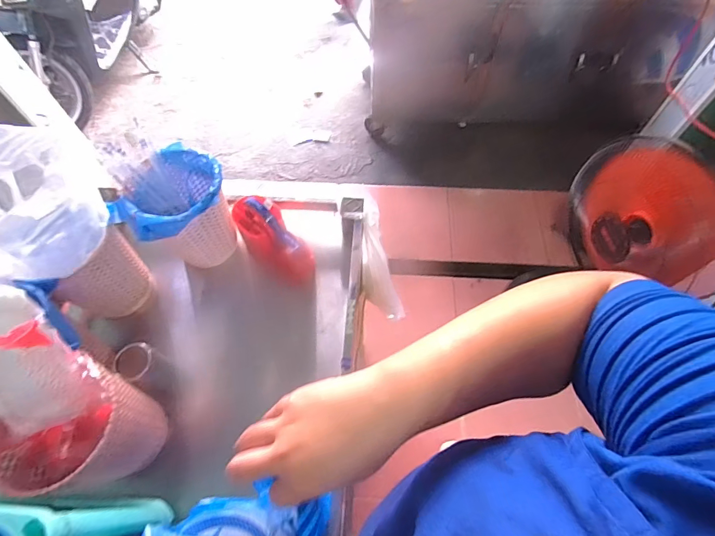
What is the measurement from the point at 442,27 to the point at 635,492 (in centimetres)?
180.6

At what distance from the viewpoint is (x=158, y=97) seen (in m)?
2.249

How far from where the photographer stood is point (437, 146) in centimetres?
204.6

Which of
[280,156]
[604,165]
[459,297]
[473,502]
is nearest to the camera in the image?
[473,502]

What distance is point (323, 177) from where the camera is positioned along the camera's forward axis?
1.879 meters

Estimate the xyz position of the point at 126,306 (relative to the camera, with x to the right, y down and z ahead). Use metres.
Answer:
(-0.383, 0.064, 0.639)

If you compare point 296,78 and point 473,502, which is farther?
point 296,78

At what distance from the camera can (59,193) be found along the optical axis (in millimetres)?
459

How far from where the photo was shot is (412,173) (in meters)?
2.124

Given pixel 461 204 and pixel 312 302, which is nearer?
pixel 312 302

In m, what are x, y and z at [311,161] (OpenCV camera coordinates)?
(-0.233, -0.538, 1.943)

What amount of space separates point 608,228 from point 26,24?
233.5 centimetres

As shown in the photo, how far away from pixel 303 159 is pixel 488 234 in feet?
3.219

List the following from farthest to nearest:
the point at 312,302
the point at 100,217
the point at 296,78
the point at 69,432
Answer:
the point at 296,78 > the point at 312,302 > the point at 100,217 > the point at 69,432

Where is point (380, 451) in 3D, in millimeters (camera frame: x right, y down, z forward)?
(16, 127, 266)

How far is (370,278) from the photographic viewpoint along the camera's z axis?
0.864 meters

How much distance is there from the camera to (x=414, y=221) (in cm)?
174.7

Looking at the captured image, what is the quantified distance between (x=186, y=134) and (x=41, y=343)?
198.6 cm

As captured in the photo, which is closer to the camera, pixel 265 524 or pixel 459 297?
pixel 265 524

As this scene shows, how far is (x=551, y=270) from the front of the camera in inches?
64.58

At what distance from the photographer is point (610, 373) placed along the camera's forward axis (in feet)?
0.823

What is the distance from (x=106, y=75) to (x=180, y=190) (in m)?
2.126

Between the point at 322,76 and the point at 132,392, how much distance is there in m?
2.279
